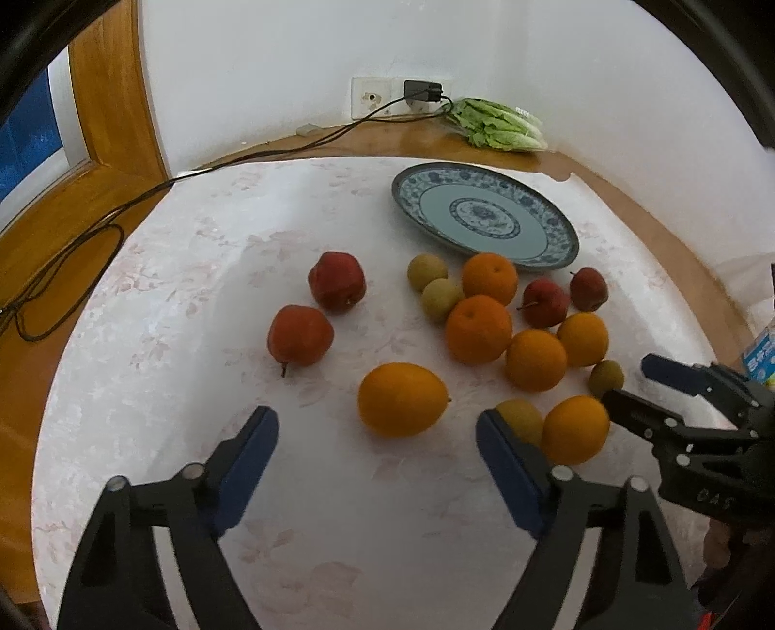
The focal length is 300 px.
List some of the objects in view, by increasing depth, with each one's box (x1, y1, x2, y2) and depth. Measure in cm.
orange fruit: [541, 395, 610, 466], 10.4 cm
orange fruit: [357, 362, 449, 438], 11.0 cm
small green fruit: [495, 399, 543, 447], 11.5 cm
orange fruit: [506, 329, 568, 392], 12.8 cm
orange fruit: [445, 295, 512, 365], 13.6 cm
orange fruit: [557, 312, 609, 367], 13.9 cm
red apple: [308, 252, 366, 313], 15.1 cm
orange fruit: [462, 252, 519, 306], 15.6 cm
red apple: [520, 277, 571, 328], 15.7 cm
small green fruit: [421, 278, 465, 324], 15.7 cm
red apple: [570, 267, 609, 312], 17.0 cm
small green fruit: [407, 253, 448, 292], 17.2 cm
blue patterned plate: [392, 162, 579, 271], 24.8 cm
green lettuce: [448, 98, 548, 151], 39.2 cm
black power adapter: [404, 80, 443, 102], 40.0 cm
white wall socket: [351, 77, 452, 120], 41.7 cm

